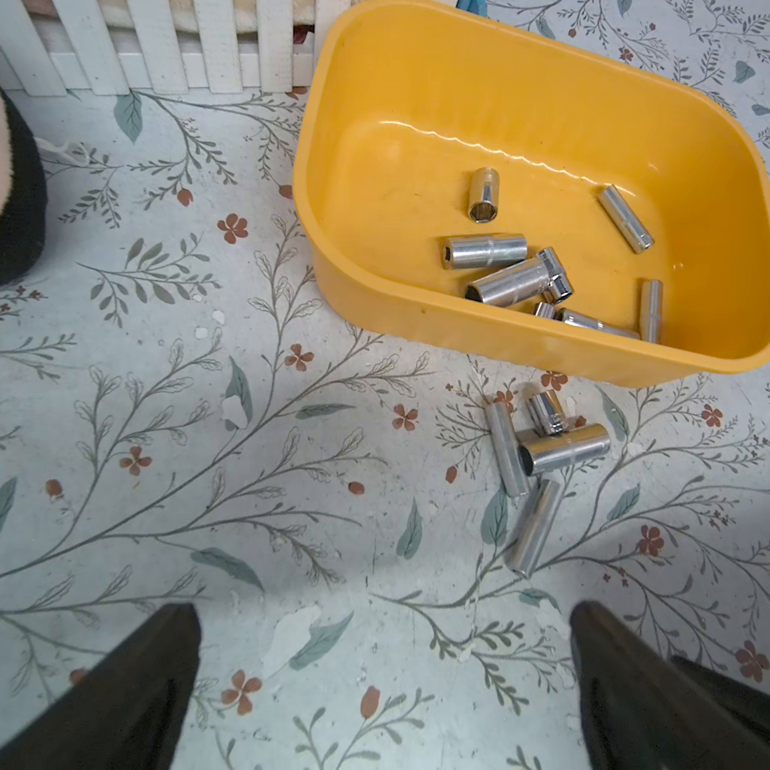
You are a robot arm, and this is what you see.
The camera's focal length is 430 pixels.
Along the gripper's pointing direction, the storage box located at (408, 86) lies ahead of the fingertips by 242 mm.
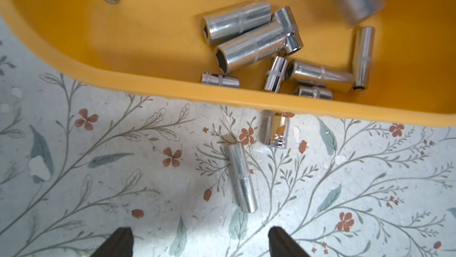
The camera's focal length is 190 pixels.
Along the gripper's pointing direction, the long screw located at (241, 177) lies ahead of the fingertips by 44 mm.
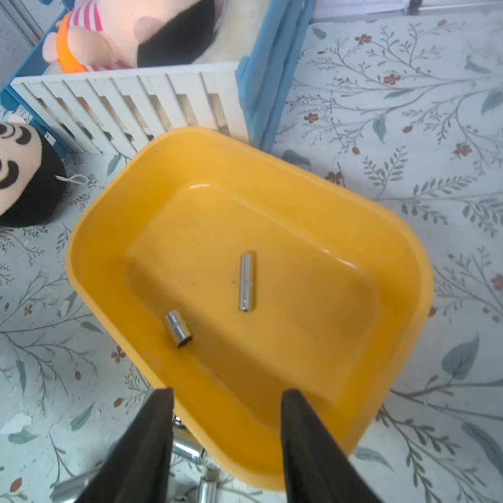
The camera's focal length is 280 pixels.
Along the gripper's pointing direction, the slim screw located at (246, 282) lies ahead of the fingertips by 137 mm.
